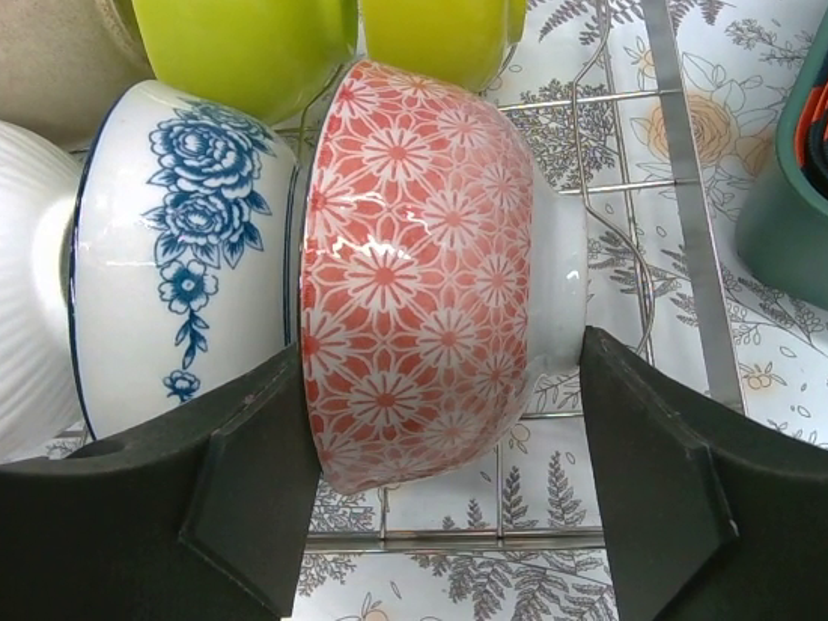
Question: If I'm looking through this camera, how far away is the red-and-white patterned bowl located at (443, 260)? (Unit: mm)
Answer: 119 mm.

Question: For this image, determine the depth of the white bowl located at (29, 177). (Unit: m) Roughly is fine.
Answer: 0.17 m.

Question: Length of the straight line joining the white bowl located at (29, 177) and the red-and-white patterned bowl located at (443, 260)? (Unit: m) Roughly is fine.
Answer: 0.14 m.

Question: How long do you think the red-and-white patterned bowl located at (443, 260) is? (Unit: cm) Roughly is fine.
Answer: 9 cm.

